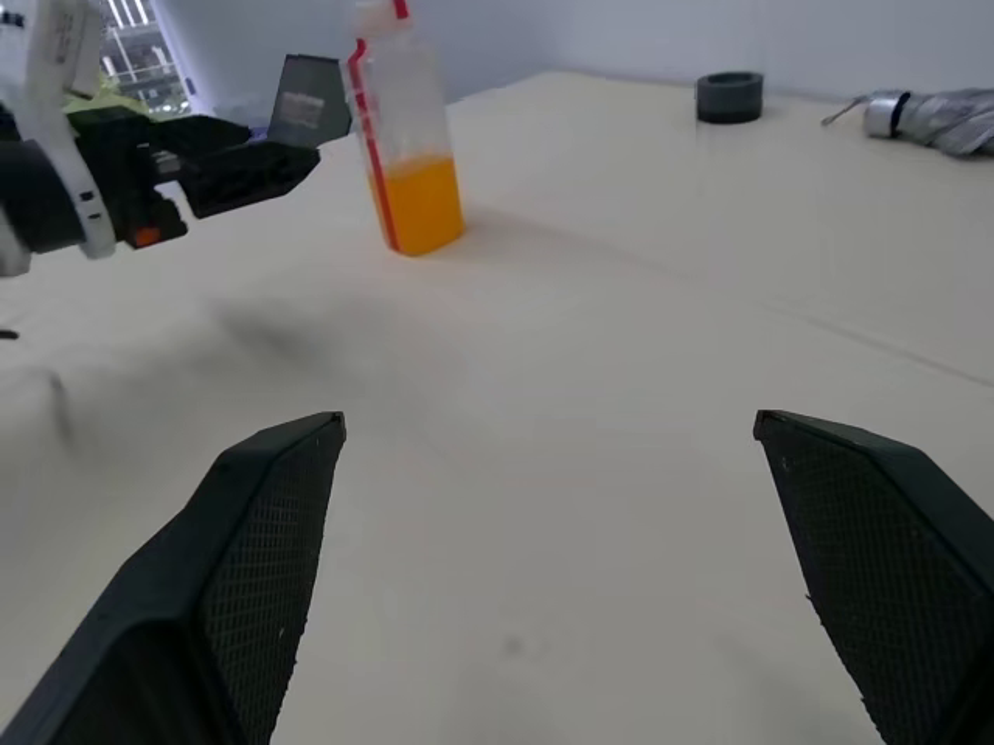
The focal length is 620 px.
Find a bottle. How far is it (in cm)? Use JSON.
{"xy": [392, 76], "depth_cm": 37.2}
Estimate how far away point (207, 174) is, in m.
0.315
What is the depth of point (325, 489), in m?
0.094
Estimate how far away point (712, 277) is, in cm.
36.4
